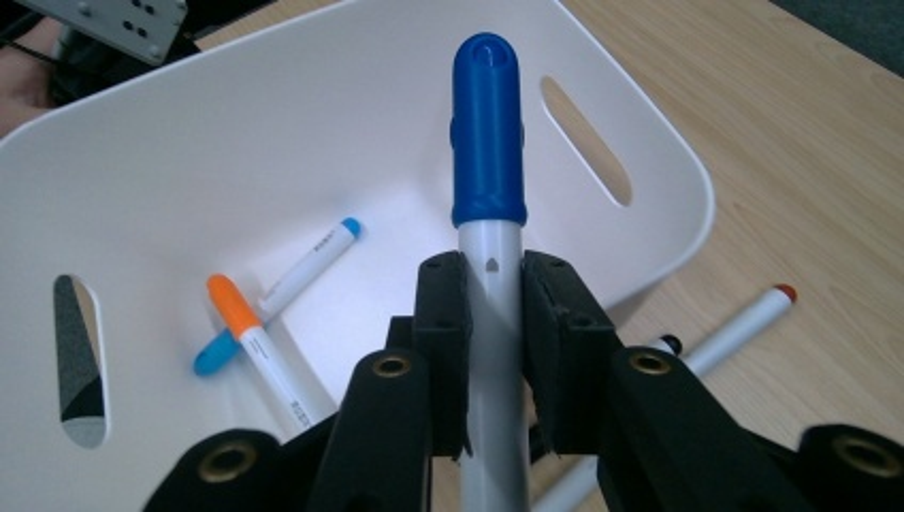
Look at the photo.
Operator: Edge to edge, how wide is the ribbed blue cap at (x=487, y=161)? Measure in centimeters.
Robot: I'd estimate 1.8 cm.
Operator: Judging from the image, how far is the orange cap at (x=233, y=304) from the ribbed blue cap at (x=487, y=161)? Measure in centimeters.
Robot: Best guess: 22.4 cm.
